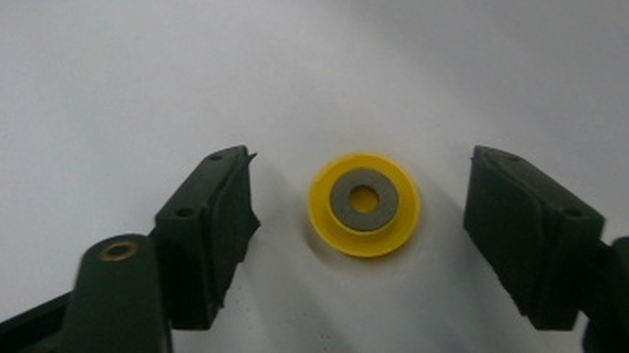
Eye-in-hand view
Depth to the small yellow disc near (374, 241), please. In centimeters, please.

roughly 9.9 centimeters

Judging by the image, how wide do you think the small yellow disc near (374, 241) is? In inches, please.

roughly 1.1 inches

